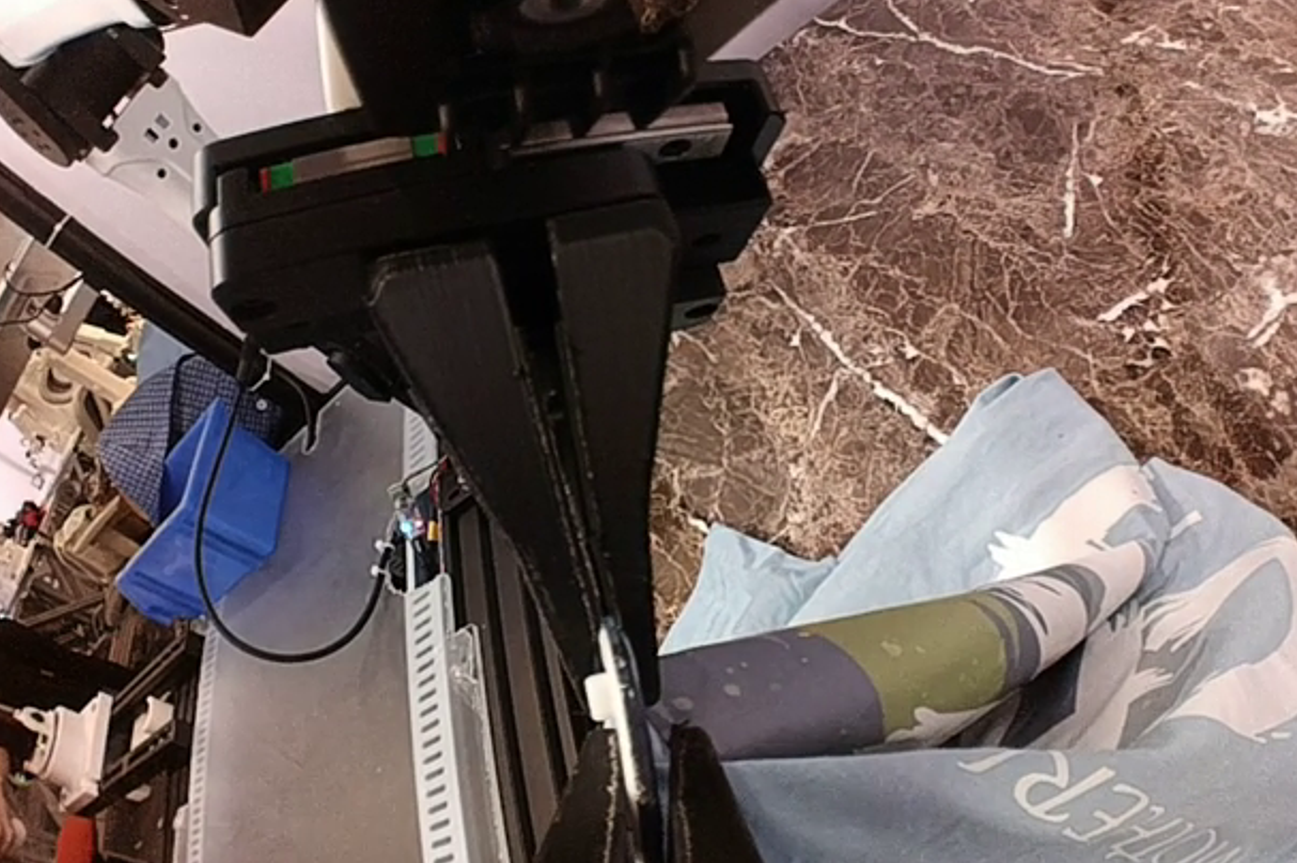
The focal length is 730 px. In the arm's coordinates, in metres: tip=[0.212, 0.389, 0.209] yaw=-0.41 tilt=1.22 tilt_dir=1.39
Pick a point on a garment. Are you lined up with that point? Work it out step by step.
Garment: at (1088, 688)
Spot straight below the gripper: (947, 823)
Error right in the image ~ 0.060 m
Error up in the image ~ 0.024 m
Image right, in the arm's axes = (cos(yaw), sin(yaw)) = (cos(-0.41), sin(-0.41)) = (0.917, -0.399)
Image up, in the arm's axes = (-sin(yaw), cos(yaw)) = (0.399, 0.917)
Move = error right * image right + error up * image up = 0.060 * (0.917, -0.399) + 0.024 * (0.399, 0.917) = (0.065, -0.002) m
Target = tip + move = (0.212, 0.389) + (0.065, -0.002) = (0.277, 0.387) m
Distance to move = sqrt(0.065**2 + (-0.002)**2) = 0.065 m
Lined up (within 0.02 m)? 0.065 >= 0.02, so no
